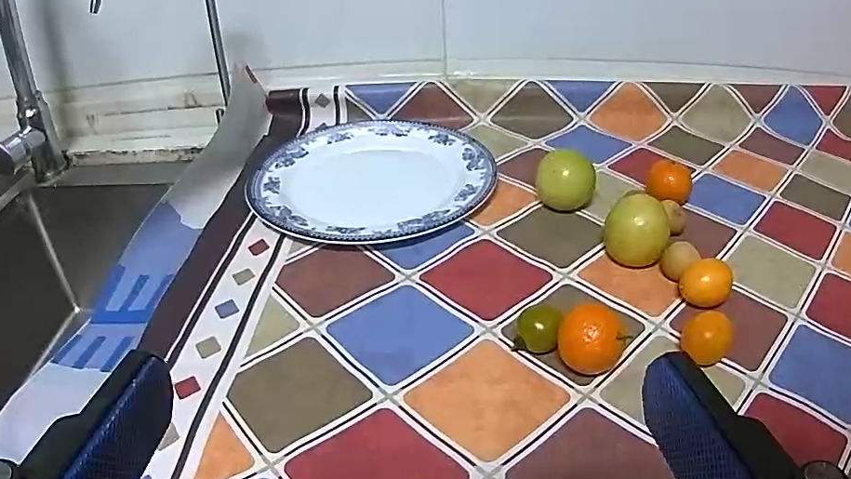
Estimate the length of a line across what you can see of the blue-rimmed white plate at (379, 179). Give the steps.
Physical size ≈ 21.9 cm
Edge pixels: (247, 194), (496, 170)
Apparent size = √((496 − 247)² + (194 − 170)²) = 250 px
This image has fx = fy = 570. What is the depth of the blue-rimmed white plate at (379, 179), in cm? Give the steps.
Depth = focal length × physical size ÷ apparent size = 570 × 21.9 ÷ 250 = 49.9 cm
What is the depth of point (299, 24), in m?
0.62
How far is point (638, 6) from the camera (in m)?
0.58
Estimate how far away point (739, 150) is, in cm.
53.7
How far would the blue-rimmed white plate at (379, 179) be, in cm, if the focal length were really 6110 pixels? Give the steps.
Depth = focal length × physical size ÷ apparent size = 6110 × 21.9 ÷ 250 = 535.2 cm
